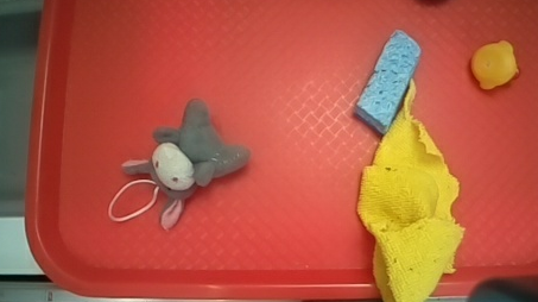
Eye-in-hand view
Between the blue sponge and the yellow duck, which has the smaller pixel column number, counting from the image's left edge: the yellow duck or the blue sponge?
the blue sponge

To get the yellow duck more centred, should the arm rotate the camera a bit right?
yes

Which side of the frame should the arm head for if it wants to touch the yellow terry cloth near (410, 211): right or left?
right

